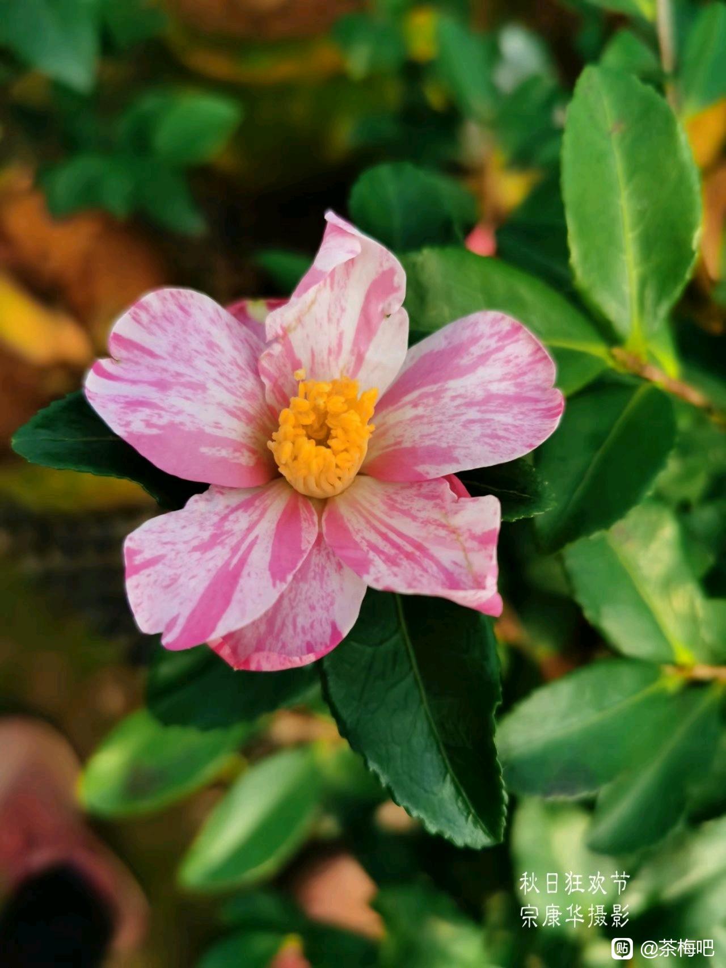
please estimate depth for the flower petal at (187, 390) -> Approximately 0.177 m.
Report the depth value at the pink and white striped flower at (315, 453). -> About 0.180 m.
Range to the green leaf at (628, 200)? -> Roughly 0.204 m from the viewpoint.
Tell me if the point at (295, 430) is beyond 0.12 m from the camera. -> Yes.
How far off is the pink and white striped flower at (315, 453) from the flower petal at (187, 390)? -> Just about 0.020 m.
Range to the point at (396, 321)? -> That's 0.183 m.
